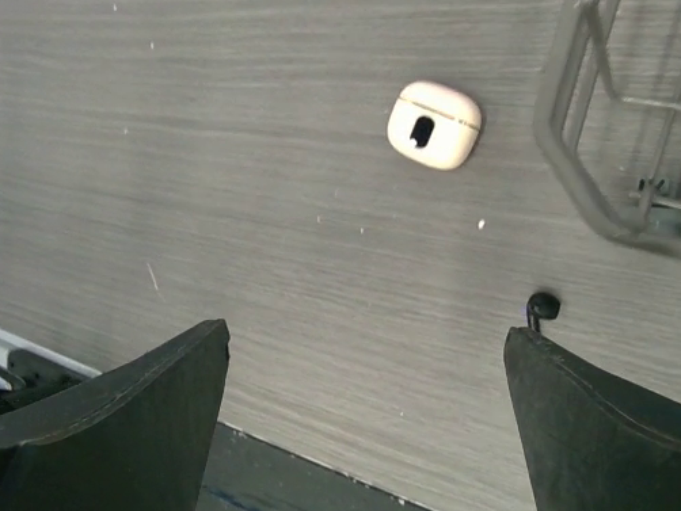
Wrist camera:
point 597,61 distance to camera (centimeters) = 28
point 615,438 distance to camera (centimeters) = 8
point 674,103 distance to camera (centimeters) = 26
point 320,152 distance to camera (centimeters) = 37
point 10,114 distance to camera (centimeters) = 54
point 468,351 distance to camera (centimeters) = 32
